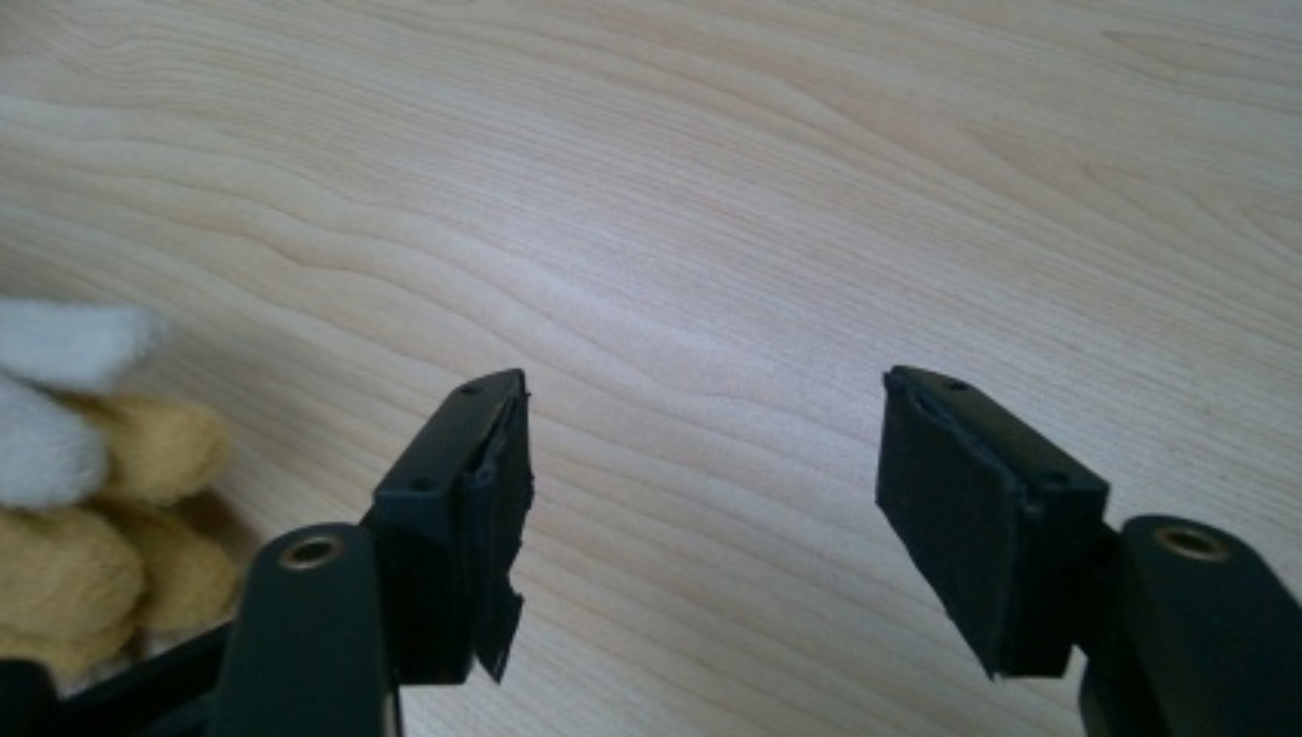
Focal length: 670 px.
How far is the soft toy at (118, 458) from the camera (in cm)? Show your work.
Actual span: about 8.2 cm
Opposite edges: (118, 308), (118, 649)
Apparent span = 649 - 308 = 341 px
Depth = focal length * actual span / apparent span = 670 * 8.2 / 341 = 16.1 cm
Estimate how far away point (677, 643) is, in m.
0.155
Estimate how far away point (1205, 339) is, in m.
0.170
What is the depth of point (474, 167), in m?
0.223
